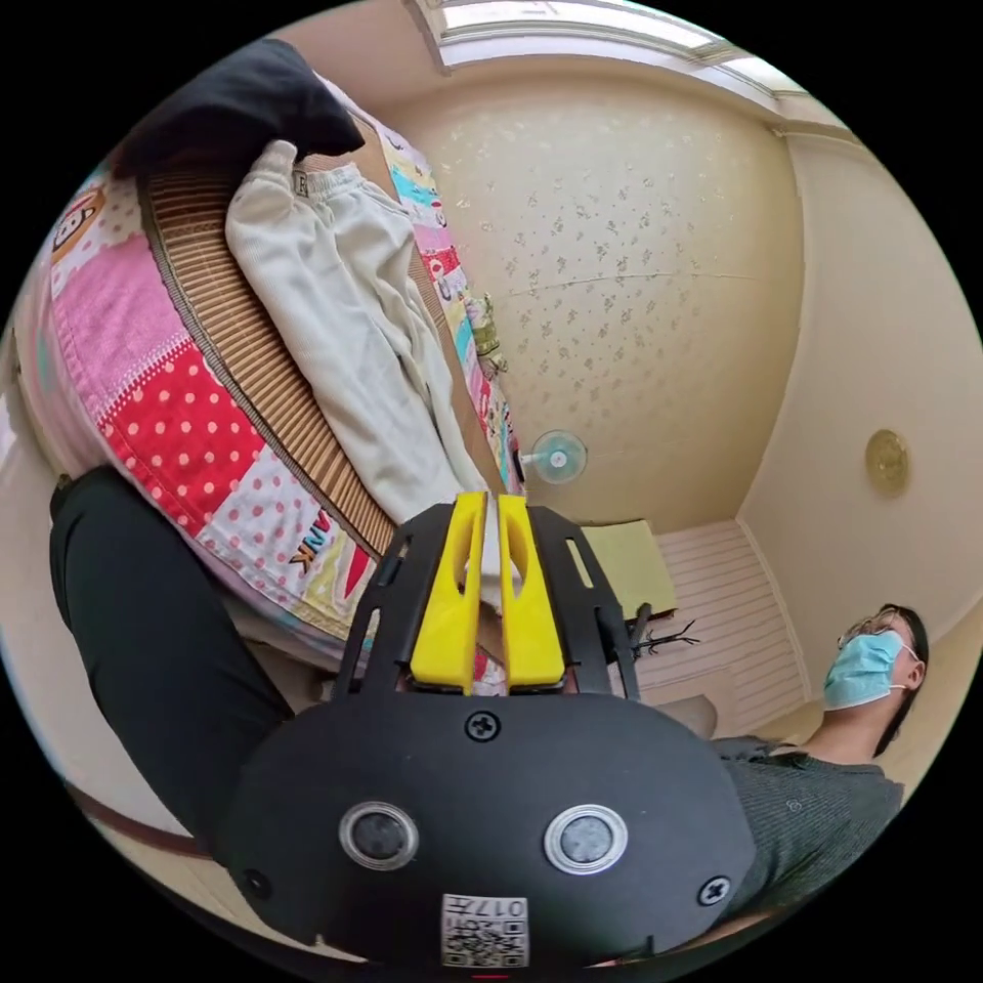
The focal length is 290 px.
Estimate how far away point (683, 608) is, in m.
2.493
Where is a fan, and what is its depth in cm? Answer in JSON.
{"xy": [558, 456], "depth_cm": 198.5}
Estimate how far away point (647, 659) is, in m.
2.305
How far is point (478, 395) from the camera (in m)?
1.330
